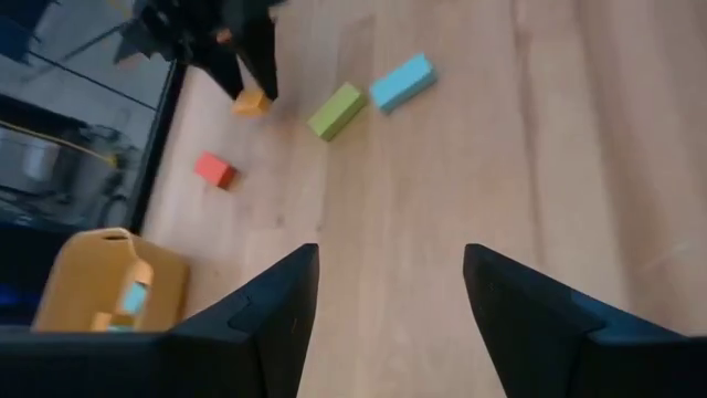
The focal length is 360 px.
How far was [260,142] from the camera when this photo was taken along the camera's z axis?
17.05 inches

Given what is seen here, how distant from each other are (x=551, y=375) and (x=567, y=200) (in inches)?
8.57

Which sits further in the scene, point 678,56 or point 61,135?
point 61,135

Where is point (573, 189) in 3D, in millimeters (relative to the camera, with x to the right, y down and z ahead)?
(153, -9, 250)

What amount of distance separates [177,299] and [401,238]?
26.4 centimetres

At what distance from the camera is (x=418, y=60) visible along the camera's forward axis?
13.28 inches

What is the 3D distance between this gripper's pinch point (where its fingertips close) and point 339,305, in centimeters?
21.4

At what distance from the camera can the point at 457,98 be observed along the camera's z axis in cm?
31.9

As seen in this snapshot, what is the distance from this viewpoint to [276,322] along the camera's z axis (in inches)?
2.75

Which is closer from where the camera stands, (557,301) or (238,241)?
(557,301)

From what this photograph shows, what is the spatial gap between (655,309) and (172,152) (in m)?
0.56

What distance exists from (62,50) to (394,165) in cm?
483.9

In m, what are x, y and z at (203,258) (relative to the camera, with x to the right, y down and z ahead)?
(-0.177, 0.065, 0.415)

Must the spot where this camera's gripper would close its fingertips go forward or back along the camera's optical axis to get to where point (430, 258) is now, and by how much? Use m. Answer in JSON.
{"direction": "forward", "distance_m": 0.175}

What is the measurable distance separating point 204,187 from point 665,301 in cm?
45.7

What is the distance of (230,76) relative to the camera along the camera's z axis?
16.63 inches

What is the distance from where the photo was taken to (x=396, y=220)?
311 millimetres

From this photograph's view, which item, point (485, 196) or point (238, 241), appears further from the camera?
point (238, 241)

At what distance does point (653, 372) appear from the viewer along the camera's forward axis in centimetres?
4.6

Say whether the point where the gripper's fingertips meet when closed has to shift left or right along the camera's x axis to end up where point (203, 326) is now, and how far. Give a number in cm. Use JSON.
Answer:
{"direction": "left", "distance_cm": 3.6}

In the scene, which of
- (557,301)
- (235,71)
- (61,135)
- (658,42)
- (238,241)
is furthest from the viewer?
(61,135)

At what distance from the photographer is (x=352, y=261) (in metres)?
0.32

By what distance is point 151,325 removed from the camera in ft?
1.19

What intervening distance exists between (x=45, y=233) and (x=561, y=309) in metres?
2.65

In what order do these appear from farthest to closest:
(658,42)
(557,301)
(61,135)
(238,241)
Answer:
(61,135) > (238,241) > (658,42) > (557,301)

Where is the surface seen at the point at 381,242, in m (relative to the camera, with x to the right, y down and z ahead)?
(0.022, 0.035, 0.310)

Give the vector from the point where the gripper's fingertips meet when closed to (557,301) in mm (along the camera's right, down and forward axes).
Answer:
(29, 0, -41)
